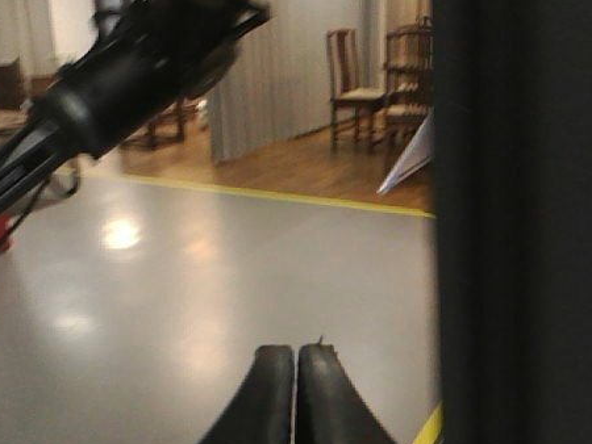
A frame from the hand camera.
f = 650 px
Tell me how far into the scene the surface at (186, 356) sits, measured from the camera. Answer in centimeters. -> 226.8 centimeters
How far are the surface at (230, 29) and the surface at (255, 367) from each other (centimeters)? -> 33.6 centimeters
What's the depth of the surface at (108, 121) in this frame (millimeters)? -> 418 millimeters
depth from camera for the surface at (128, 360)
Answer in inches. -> 88.6 inches
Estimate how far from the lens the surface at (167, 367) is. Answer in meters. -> 2.208 meters
